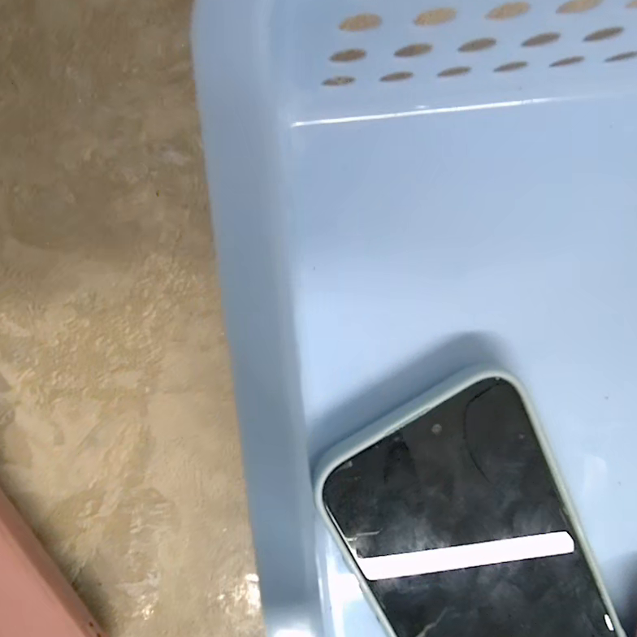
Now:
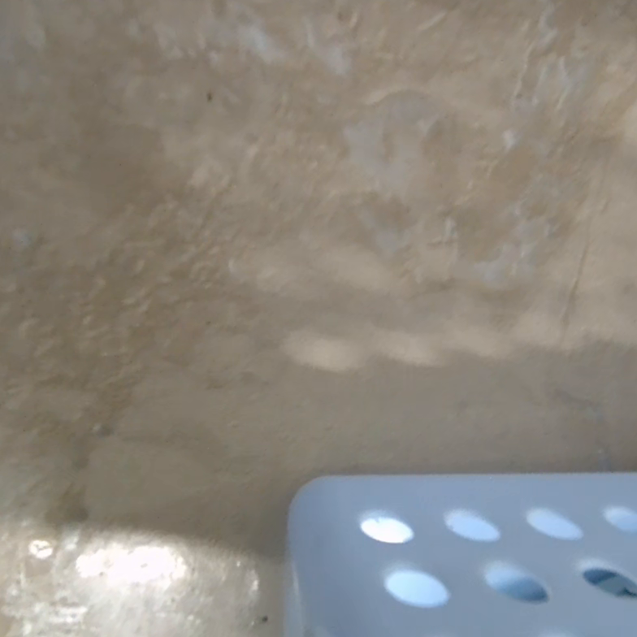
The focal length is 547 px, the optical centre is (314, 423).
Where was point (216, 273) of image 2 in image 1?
[185, 285]
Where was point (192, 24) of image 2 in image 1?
[137, 164]
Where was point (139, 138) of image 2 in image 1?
[127, 229]
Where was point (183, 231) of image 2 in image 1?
[161, 268]
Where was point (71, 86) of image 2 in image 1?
[90, 216]
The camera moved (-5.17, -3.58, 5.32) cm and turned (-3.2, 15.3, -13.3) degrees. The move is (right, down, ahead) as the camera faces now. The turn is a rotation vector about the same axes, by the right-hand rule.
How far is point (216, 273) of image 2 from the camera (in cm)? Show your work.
Same point in image 1: (185, 285)
Lens distortion: small, but non-square pixels can throw off triangulation
Estimated depth ≈ 9.1 cm
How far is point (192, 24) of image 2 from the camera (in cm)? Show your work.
Same point in image 1: (137, 164)
Lens distortion: small, but non-square pixels can throw off triangulation
Estimated depth ≈ 7.8 cm
